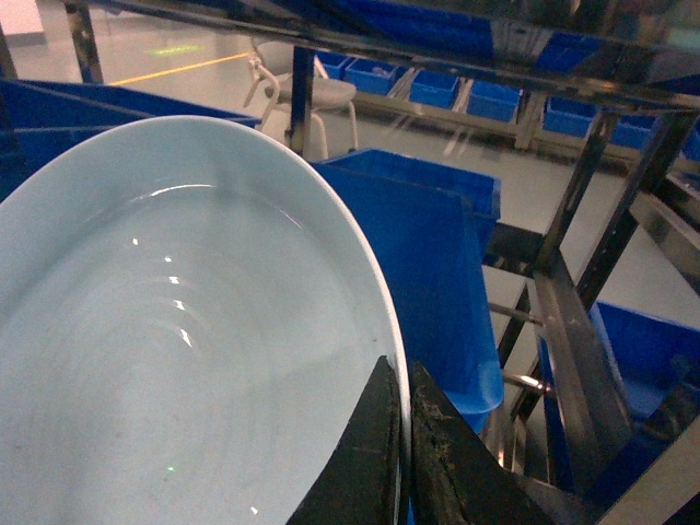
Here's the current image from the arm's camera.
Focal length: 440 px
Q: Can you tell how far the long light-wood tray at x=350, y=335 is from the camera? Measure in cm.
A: The camera can't see the long light-wood tray from here.
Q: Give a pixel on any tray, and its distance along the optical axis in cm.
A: x=165, y=350, 14 centimetres
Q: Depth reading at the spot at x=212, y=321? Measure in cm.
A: About 13 centimetres.
